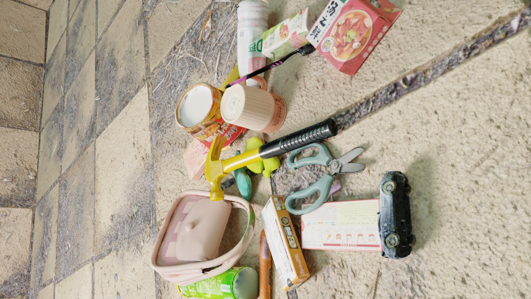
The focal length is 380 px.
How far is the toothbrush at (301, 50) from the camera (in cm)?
71.2
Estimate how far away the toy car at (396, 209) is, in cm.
52.6
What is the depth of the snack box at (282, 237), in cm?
68.0
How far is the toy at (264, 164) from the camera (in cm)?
77.4
